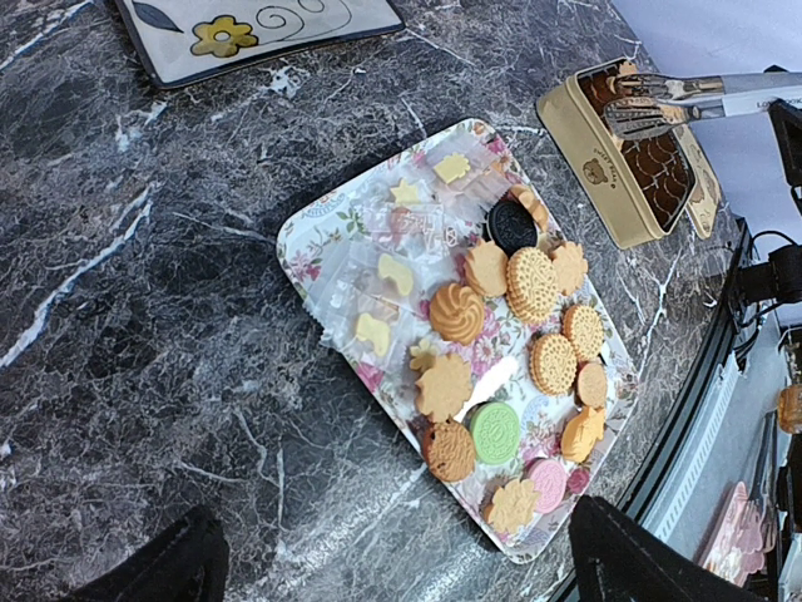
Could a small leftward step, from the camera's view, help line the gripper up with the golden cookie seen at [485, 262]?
no
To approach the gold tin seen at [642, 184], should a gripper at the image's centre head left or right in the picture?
right
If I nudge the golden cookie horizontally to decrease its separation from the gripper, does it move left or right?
left
